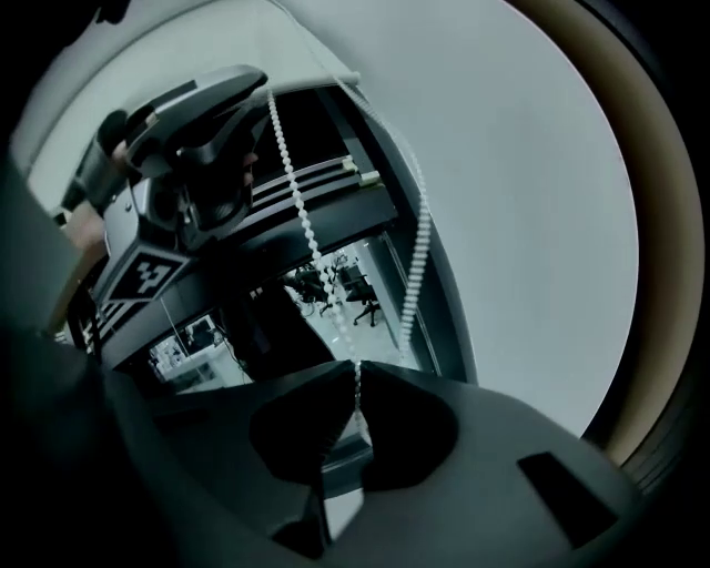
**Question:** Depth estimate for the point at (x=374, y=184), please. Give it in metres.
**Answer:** Somewhere near 0.261 m.

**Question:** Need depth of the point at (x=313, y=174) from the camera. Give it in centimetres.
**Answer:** I'd say 23.1 cm.

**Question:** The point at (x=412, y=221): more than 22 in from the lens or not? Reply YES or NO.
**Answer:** NO

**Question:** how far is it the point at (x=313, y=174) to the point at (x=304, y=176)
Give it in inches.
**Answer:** 0.6 in

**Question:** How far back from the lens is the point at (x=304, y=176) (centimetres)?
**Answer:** Looks like 22.9 cm.

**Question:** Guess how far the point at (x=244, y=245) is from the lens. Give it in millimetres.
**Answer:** Roughly 221 mm.

